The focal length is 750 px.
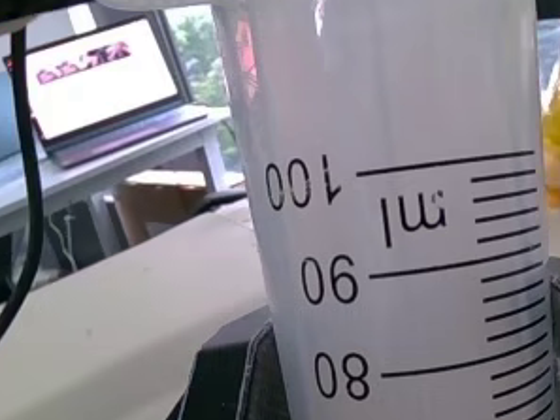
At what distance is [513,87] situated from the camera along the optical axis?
7.4 cm

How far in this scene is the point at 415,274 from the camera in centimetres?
7.1

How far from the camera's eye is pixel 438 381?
0.071 metres

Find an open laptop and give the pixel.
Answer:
(108, 87)

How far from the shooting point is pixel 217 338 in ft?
0.268

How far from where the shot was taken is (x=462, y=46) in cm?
7.2

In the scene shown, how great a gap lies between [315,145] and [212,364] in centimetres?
2.5

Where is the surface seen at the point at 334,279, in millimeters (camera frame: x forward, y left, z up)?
(72, -5, -7)

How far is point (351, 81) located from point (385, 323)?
0.023 metres

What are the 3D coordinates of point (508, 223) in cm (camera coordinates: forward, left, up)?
(7.2, -2.3, -0.1)

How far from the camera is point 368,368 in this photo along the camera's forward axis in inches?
2.84

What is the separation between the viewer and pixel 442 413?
72mm

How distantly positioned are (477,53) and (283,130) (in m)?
0.020

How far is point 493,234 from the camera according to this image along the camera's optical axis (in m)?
0.072
